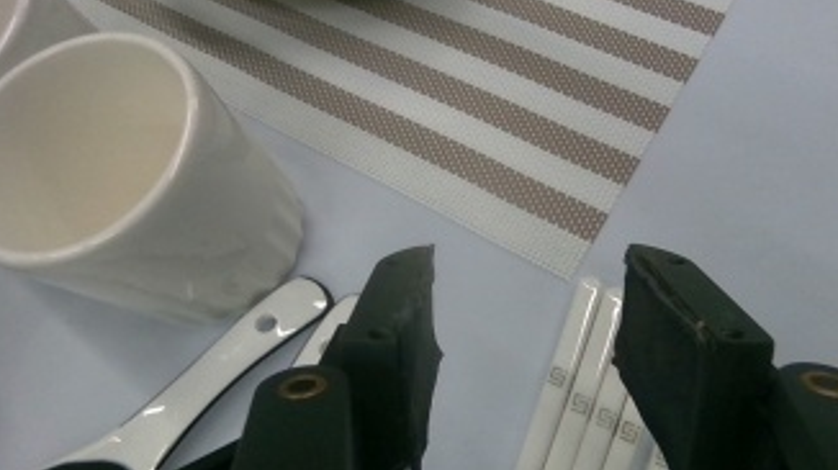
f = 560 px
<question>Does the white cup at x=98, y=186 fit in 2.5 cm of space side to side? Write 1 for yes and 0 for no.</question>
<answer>0</answer>
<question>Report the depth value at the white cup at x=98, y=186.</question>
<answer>16 cm</answer>
